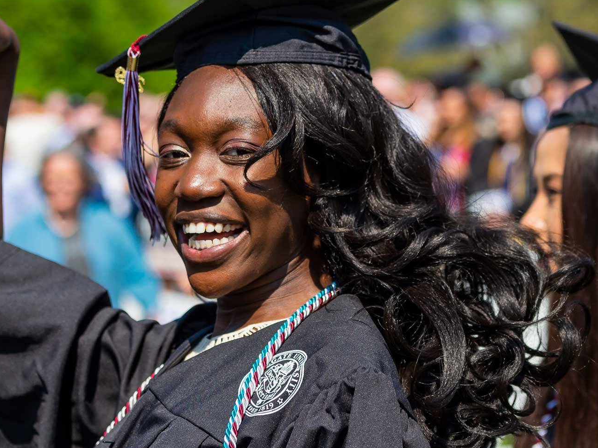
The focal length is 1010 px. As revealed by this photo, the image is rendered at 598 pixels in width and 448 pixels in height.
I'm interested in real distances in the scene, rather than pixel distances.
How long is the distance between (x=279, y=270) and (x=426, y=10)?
30698 mm

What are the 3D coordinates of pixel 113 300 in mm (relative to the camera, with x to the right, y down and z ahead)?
(-1115, 463, 6113)

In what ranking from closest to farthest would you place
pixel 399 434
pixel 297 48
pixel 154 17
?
pixel 399 434, pixel 297 48, pixel 154 17

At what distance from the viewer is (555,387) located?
8.41 feet

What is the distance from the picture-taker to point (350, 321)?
181 centimetres

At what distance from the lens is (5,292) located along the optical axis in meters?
2.25

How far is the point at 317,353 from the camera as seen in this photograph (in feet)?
5.61

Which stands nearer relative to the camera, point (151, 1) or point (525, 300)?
point (525, 300)

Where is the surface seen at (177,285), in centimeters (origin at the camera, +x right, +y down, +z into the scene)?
(-89, 45, 744)

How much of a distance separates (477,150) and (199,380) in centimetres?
793

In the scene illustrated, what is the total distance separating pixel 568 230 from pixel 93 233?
13.5ft

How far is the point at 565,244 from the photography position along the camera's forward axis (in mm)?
2325

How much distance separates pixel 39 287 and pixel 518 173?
5.81 m

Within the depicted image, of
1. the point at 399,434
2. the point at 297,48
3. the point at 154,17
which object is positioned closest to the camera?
the point at 399,434

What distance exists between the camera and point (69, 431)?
226cm

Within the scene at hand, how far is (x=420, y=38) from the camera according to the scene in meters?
17.6

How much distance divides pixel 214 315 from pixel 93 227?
4.01m

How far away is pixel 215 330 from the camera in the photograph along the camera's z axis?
2084mm

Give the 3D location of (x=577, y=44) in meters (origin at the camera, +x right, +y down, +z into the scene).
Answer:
(0.78, -0.50, 2.81)

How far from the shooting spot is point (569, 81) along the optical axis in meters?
9.04

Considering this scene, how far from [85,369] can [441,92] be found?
9217mm

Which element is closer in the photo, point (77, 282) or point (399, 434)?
point (399, 434)

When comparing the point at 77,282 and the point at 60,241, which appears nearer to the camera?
the point at 77,282
